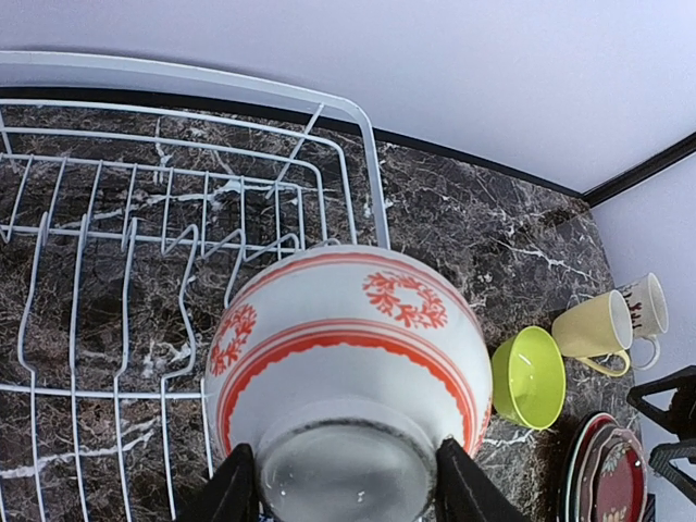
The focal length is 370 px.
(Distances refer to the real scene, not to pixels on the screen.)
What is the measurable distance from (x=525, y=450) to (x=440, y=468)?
38.9cm

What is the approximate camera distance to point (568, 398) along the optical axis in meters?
0.441

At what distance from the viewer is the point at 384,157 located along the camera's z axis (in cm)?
41.7

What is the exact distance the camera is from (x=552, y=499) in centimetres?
36.7

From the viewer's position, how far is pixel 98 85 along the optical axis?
11.04 inches

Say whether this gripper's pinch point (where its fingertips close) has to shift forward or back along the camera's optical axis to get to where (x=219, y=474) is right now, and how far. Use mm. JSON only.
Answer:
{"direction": "back", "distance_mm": 19}

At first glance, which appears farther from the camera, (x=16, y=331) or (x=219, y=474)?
(x=16, y=331)

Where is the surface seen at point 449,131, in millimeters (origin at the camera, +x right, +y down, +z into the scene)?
(153, -181, 477)

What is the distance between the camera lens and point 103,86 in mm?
284

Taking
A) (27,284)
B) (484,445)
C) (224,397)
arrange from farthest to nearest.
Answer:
(484,445)
(27,284)
(224,397)

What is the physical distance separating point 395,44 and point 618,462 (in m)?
0.607

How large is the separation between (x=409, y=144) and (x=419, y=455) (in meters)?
0.426

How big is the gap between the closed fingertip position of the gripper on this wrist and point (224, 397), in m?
0.039

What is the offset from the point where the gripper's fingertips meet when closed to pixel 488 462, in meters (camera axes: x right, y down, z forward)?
(0.159, 0.162, 0.248)

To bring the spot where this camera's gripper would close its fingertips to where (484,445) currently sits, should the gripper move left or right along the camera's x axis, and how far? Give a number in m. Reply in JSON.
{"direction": "right", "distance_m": 0.153}

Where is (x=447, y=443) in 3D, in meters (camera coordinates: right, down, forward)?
(0.028, 0.046, 0.086)

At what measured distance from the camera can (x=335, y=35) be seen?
0.306 meters

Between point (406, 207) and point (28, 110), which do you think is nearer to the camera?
point (28, 110)

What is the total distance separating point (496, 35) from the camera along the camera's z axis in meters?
0.315

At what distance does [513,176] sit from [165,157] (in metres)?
0.508

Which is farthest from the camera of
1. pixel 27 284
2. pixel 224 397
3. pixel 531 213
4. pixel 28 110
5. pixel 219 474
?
pixel 531 213

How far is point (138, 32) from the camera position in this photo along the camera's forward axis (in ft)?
0.832

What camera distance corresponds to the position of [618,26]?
0.935 ft

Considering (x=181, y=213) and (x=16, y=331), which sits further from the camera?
(x=181, y=213)

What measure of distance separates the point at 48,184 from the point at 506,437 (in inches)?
20.37

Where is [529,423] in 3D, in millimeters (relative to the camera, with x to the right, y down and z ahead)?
(204, 173, 339)

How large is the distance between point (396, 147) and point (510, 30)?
0.195 meters
